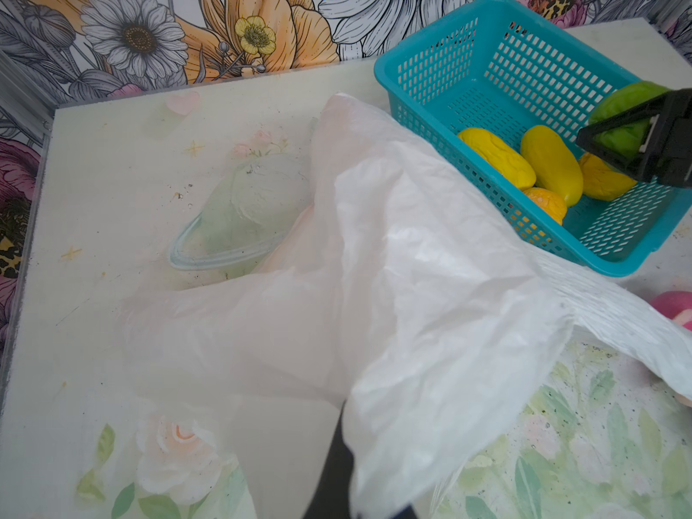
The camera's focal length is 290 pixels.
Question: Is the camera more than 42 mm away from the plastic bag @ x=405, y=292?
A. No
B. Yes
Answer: B.

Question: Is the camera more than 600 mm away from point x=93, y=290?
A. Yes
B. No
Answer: B.

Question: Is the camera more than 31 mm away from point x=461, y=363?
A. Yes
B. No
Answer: A.

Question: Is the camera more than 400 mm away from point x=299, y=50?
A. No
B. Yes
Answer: B.

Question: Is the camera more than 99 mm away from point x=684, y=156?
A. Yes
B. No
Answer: A.

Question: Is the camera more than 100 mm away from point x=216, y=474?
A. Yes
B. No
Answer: A.

